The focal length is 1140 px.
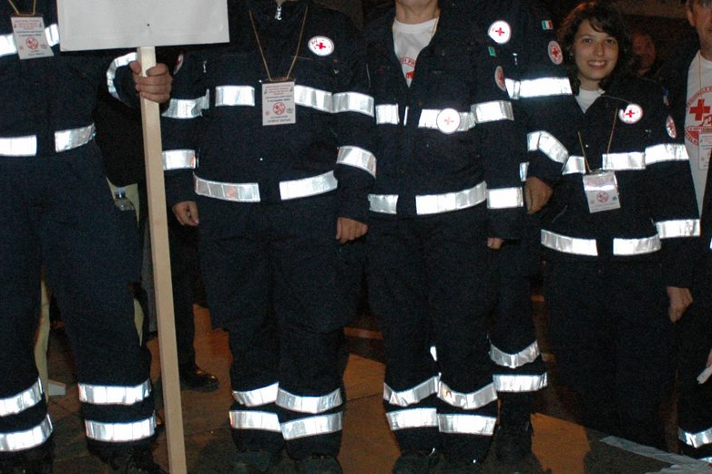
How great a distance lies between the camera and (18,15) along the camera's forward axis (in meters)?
3.89

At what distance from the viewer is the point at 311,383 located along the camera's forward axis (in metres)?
4.33

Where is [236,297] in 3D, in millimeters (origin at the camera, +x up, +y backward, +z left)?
(-227, -4327, 453)

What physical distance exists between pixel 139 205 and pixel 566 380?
219 cm

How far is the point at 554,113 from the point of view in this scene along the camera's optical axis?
14.9 feet

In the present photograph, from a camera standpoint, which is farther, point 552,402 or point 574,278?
point 552,402

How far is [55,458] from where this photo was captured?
4.66 meters

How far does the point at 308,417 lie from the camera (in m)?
4.34

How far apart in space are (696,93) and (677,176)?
507mm

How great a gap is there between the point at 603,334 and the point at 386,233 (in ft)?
3.43

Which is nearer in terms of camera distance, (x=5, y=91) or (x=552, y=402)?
(x=5, y=91)

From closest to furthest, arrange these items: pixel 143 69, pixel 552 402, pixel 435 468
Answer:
pixel 143 69 → pixel 435 468 → pixel 552 402

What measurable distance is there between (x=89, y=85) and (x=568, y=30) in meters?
2.09

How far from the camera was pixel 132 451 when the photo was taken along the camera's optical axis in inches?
164

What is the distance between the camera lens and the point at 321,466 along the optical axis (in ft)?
14.1

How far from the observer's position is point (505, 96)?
14.2 ft

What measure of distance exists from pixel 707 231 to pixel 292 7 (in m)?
1.81

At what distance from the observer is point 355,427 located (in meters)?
4.98

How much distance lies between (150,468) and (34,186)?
1102 mm

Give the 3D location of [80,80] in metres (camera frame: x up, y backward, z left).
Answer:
(0.56, -4.01, 0.98)

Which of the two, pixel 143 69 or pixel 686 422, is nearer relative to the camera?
pixel 143 69

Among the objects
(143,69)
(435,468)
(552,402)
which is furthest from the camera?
(552,402)

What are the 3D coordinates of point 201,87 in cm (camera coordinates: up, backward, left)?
(58, -441, 60)
